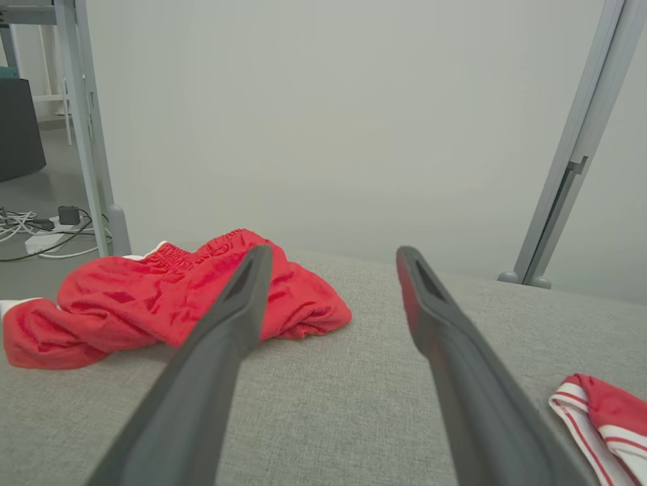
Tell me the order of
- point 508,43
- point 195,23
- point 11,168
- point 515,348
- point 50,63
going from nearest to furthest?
point 515,348 → point 508,43 → point 195,23 → point 11,168 → point 50,63

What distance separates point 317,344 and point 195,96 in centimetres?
62.1

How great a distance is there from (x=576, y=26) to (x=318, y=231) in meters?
0.607

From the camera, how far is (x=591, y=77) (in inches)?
20.56

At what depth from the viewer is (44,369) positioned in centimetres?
26.1

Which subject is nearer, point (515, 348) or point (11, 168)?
point (515, 348)

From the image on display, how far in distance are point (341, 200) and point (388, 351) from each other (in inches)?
18.54

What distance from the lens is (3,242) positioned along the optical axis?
43.80 inches

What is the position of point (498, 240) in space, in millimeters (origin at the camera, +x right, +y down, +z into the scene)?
(370, -4, 674)

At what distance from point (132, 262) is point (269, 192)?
41.3cm

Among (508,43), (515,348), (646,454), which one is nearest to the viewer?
(646,454)

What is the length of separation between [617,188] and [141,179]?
1023 millimetres

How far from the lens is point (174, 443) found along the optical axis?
0.055 metres

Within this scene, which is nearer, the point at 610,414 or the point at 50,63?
the point at 610,414

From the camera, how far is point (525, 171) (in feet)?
1.989

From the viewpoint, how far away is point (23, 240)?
3.699ft

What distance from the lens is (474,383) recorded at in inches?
2.36

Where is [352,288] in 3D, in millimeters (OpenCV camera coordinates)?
(33, 52, 376)

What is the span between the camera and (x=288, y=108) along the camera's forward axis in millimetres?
660

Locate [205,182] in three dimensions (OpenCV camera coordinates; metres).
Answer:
(-0.271, -0.138, 0.773)

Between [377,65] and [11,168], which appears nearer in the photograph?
[377,65]

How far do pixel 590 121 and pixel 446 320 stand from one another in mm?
700

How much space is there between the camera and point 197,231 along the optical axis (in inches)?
32.85
